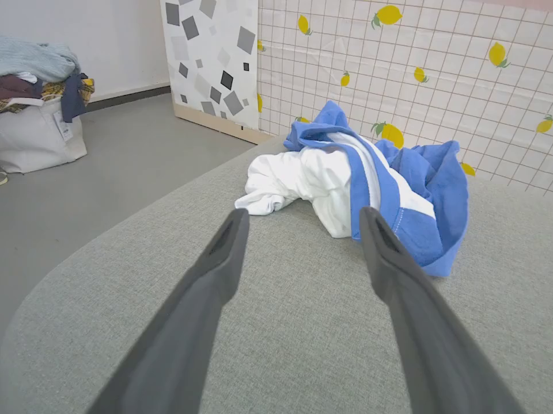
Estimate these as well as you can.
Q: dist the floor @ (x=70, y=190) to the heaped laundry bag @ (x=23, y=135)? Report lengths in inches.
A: That's roughly 10.7 in.
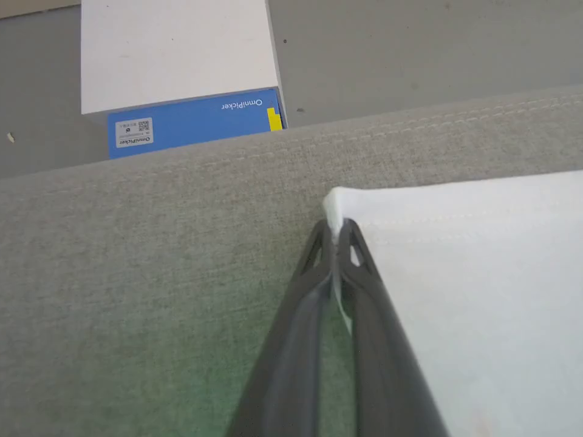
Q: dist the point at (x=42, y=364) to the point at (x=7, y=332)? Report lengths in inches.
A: That's roughly 0.7 in.
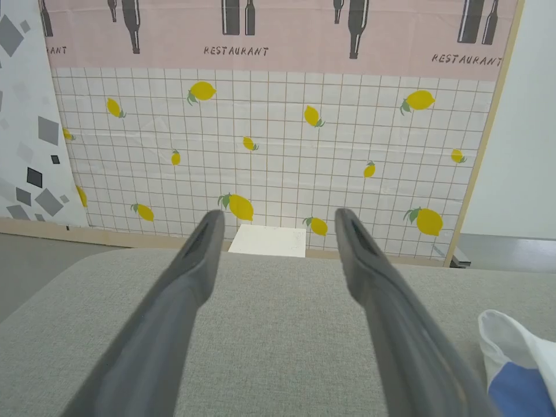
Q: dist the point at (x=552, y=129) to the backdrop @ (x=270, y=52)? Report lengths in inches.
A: That's roughly 37.5 in.
